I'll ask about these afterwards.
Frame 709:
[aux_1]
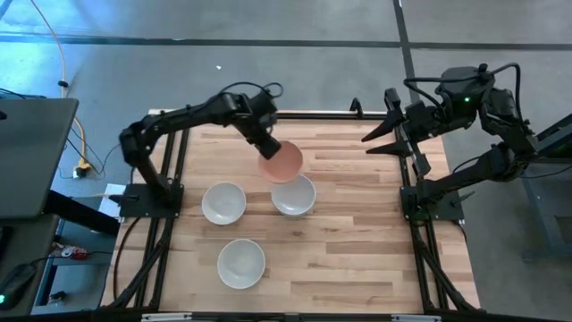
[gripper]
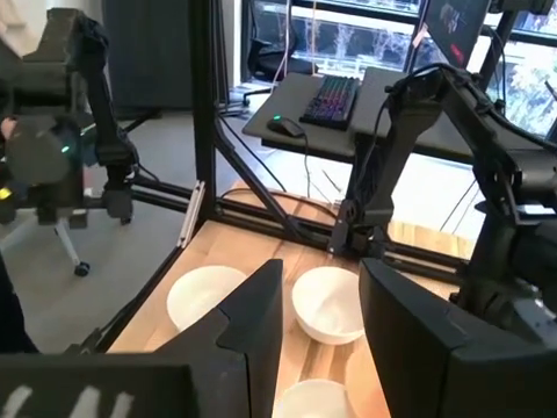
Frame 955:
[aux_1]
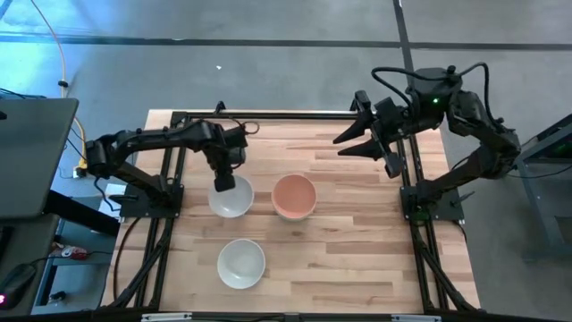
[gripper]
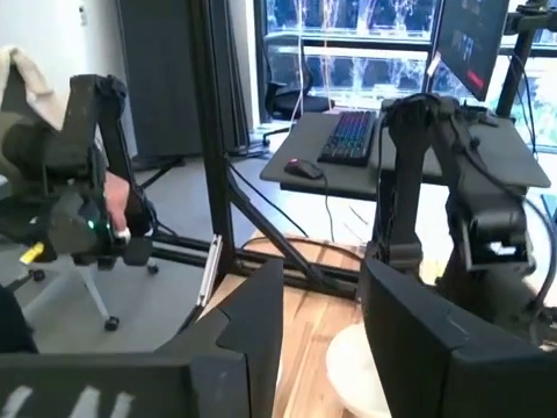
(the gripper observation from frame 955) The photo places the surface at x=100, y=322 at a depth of 191 cm.
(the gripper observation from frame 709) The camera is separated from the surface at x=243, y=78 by 384 cm.
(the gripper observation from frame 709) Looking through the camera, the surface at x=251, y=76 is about 383 cm away.
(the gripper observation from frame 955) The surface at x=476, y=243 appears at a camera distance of 42 cm.
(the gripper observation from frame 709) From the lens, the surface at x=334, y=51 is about 373 cm away.
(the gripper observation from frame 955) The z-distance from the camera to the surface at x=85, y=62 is 298 cm.
